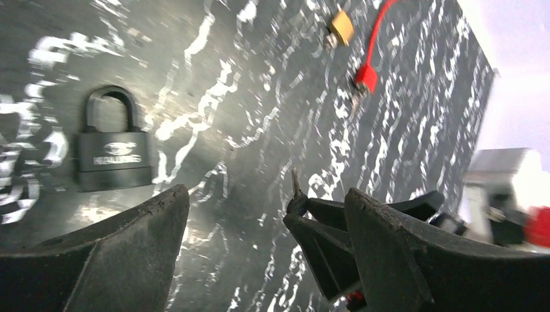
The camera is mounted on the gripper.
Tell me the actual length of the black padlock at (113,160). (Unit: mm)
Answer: Estimated 86 millimeters.
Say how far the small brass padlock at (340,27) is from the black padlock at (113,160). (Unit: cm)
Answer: approx 32.9 centimeters
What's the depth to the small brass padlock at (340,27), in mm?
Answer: 384 millimeters or so.
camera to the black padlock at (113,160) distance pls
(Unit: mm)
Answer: Approximately 227 millimeters.
